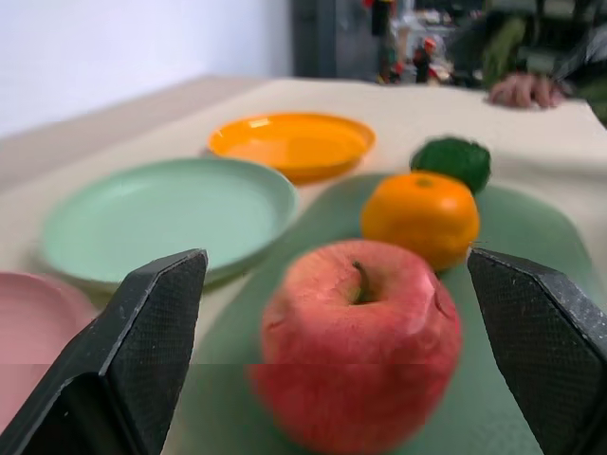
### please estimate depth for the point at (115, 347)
5.8 cm

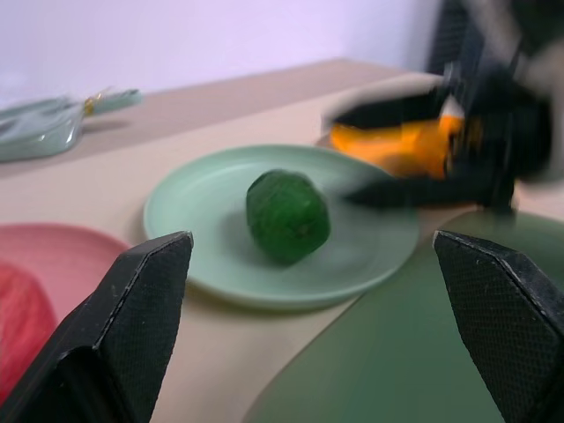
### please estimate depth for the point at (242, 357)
16.7 cm

